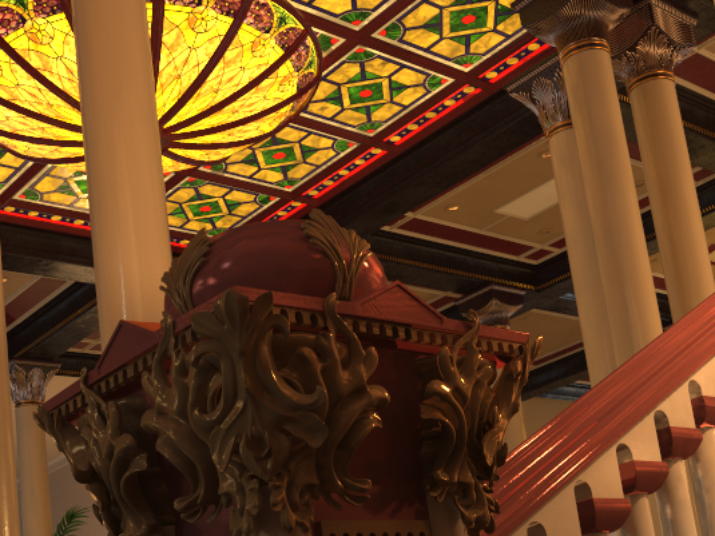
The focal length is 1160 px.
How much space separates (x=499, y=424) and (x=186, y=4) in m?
7.55

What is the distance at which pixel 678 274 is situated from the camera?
8.62 m

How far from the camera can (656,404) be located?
2008 millimetres

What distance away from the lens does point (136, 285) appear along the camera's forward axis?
5.22 meters

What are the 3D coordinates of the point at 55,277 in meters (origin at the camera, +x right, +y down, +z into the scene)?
(-3.18, 0.12, 12.55)

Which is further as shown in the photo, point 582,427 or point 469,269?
point 469,269

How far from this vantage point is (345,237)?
1.49 meters

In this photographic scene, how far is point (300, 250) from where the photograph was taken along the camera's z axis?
1439 mm

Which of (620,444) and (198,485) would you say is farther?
(620,444)

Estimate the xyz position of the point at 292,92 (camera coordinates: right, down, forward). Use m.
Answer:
(-0.54, -1.39, 9.81)

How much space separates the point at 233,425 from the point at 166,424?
10 cm

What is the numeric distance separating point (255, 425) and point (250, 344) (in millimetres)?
88

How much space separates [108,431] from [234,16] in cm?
770

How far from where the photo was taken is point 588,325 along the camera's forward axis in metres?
9.17

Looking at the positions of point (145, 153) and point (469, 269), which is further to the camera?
point (469, 269)

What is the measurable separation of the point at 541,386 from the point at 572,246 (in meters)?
10.7

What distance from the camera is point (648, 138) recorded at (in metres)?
9.04

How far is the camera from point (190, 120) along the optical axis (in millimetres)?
9392

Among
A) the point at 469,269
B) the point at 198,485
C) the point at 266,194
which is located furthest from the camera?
the point at 469,269

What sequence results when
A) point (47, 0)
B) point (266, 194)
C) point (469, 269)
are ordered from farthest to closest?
point (469, 269) → point (266, 194) → point (47, 0)

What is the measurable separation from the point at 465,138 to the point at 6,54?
14.0ft

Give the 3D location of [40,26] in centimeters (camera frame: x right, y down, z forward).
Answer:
(-222, -164, 854)

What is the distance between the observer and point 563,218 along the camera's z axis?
9581mm
